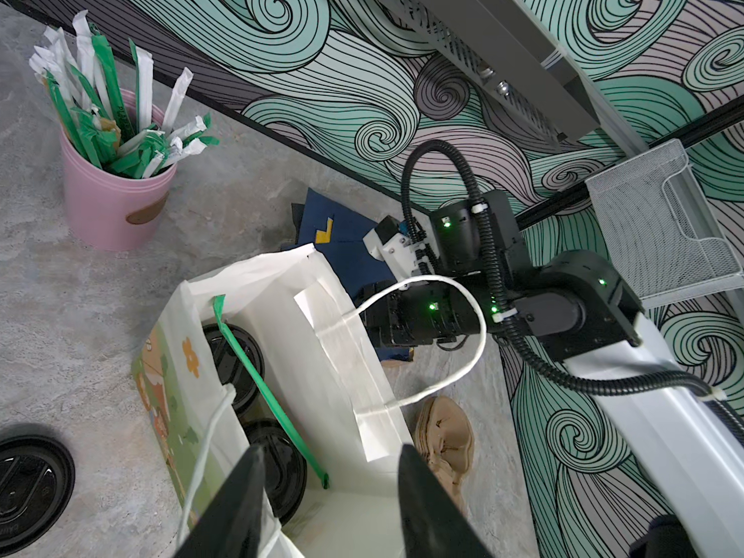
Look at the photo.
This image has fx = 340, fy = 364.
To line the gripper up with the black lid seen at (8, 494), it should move twenty-eight centimetres to the left and twenty-one centimetres down.
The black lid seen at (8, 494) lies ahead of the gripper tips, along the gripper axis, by twelve centimetres.
